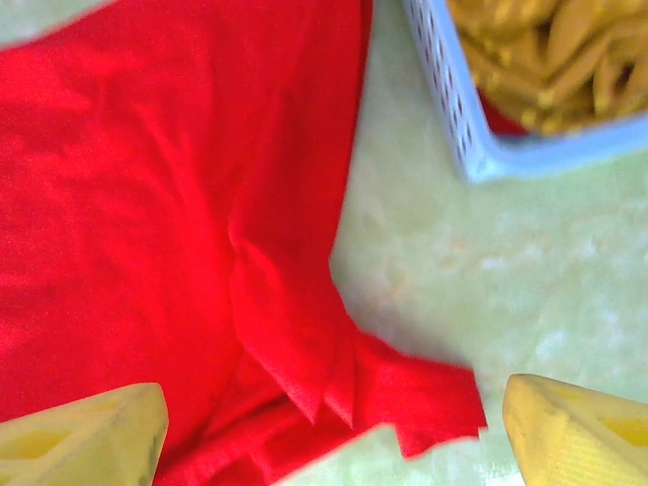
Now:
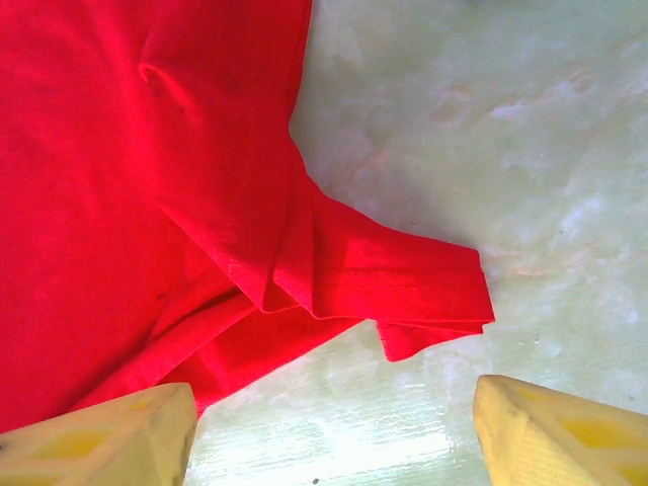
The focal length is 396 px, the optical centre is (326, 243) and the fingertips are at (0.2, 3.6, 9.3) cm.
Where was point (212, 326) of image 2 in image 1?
[262, 430]
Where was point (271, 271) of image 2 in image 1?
[323, 394]
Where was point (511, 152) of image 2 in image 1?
[496, 294]
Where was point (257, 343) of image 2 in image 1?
[298, 444]
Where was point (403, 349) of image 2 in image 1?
[416, 450]
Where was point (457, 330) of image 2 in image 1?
[459, 435]
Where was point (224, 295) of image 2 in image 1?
[272, 403]
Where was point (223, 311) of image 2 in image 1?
[272, 417]
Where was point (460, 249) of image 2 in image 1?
[459, 369]
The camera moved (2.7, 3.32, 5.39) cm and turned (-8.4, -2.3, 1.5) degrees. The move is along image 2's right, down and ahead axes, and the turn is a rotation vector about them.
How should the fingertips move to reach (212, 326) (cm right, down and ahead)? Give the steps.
Match in image 1: (262, 430)
Lens distortion: small
Corrected for the turn = (262, 430) rotated by (8.4, 2.3, -1.5) degrees = (285, 364)
Disparity in x = 285 - 212 = 73 px
Pixels from centre = 285 - 326 = -41 px
Depth = (focal length * move right - pixels from centre * move ahead) / disparity = (396 * 2.7 - (-41) * 5.39) / 73 = (1069.2 - (-220.99)) / 73 = 1290.19 / 73 = 17.7 cm
Right of the camera = (x - centre x) * depth / focal length = (212 - 326) * 17.7 / 396 = -5.1 cm
Down from the camera = (y - centre y) * depth / focal length = (326 - 243) * 17.7 / 396 = 3.7 cm
From the fingertips = (right, down, depth) - fingertips = (-5.1, 3.7, 17.7) - (0.2, 3.6, 9.3) = (-5.3, 0.1, 8.4) cm
If I closed now, would that point be between the fingertips? no
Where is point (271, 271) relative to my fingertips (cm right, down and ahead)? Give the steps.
Match in image 1: (323, 394)
Lens distortion: small
Corrected for the turn = (323, 394) rotated by (8.4, 2.3, -1.5) degrees = (342, 330)
Disparity in x = 342 - 271 = 71 px
Pixels from centre = 342 - 326 = 16 px
Depth = (focal length * move right - pixels from centre * move ahead) / disparity = (396 * 2.7 - 16 * 5.39) / 71 = (1069.2 - 86.24) / 71 = 982.96 / 71 = 13.8 cm
Right of the camera = (x - centre x) * depth / focal length = (271 - 326) * 13.8 / 396 = -1.9 cm
Down from the camera = (y - centre y) * depth / focal length = (271 - 243) * 13.8 / 396 = 1.0 cm
From the fingertips = (right, down, depth) - fingertips = (-1.9, 1.0, 13.8) - (0.2, 3.6, 9.3) = (-2.1, -2.6, 4.5) cm
If I closed now, would that point be between the fingertips? no
